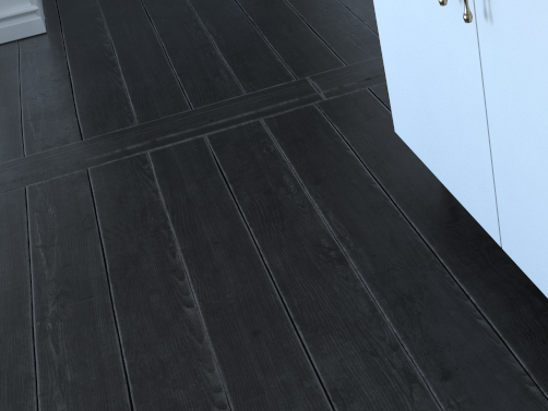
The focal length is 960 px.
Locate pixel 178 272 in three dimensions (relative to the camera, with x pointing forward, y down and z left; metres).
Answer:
(2.25, 0.15, 0.22)

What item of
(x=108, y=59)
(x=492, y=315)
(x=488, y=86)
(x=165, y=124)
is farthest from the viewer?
(x=108, y=59)

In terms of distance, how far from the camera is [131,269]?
2302 mm

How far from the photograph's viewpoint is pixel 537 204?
5.23 ft

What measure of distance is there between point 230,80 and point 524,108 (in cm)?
177

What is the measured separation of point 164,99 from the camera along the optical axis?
3157 mm

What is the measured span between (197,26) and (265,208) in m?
1.50

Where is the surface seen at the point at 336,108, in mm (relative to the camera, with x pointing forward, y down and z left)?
(2836, -288, -186)

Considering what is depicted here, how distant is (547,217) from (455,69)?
372 millimetres

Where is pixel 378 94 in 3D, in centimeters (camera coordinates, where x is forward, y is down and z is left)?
(286, -33, -31)

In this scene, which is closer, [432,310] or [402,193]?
[432,310]

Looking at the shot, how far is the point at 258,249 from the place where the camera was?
2.29 metres

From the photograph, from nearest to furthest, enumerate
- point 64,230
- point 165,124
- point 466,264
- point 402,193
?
point 466,264
point 402,193
point 64,230
point 165,124

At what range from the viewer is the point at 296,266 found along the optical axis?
85.2 inches

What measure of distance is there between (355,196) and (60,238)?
75cm

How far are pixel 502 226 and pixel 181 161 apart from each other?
1.18 metres

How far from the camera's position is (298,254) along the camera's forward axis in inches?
86.8

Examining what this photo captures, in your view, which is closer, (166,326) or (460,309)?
(460,309)

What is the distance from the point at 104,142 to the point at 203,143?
0.33 metres

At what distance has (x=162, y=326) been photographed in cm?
208

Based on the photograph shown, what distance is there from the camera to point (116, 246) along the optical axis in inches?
94.8

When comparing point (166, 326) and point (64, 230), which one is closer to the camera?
point (166, 326)

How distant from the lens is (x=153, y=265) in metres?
2.30
